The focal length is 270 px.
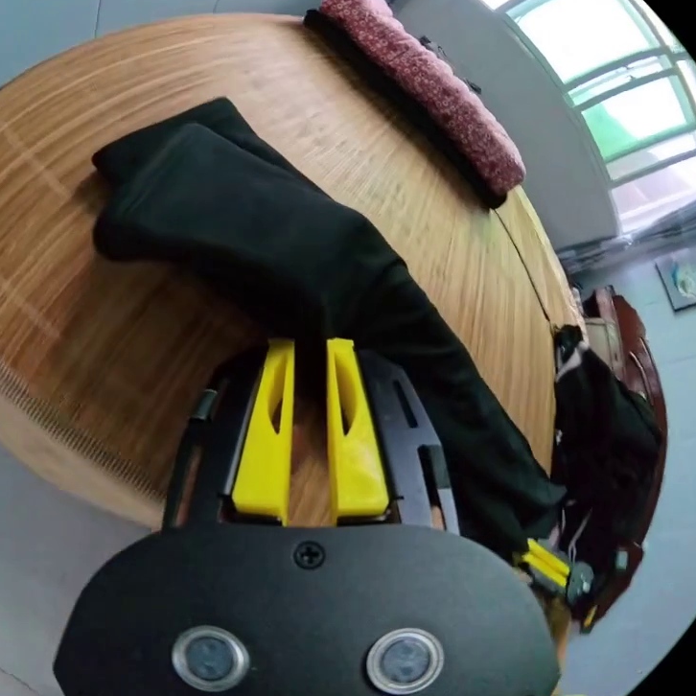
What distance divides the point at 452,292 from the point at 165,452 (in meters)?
0.41

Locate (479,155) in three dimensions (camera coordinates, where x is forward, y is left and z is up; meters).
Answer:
(0.504, -0.325, 0.440)

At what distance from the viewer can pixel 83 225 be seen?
0.369 feet

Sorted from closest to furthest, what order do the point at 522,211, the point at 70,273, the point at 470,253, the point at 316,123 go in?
the point at 70,273 → the point at 316,123 → the point at 470,253 → the point at 522,211

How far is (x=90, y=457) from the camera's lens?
0.346 feet

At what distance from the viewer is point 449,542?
0.165 ft

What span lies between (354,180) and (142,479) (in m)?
0.38

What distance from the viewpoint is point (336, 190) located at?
11.13 inches

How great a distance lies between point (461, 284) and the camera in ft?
1.41

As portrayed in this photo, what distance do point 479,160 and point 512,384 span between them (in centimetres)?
51.0

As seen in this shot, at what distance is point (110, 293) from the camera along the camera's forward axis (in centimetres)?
12.7

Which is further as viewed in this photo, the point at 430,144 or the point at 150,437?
the point at 430,144

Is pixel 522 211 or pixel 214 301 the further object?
pixel 522 211

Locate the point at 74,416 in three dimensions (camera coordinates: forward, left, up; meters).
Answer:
(0.103, 0.159, -0.042)

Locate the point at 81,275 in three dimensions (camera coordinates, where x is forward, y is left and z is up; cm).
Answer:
(11.3, 16.7, 4.7)

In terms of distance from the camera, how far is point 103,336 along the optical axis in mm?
122

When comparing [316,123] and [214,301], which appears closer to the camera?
[214,301]

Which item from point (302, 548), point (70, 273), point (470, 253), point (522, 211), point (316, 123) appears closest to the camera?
point (302, 548)

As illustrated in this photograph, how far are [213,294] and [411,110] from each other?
621 mm

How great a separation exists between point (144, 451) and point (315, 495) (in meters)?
0.14

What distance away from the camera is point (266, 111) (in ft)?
0.76

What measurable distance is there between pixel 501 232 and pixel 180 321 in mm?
832

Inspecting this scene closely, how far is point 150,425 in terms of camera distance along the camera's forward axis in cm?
13.4
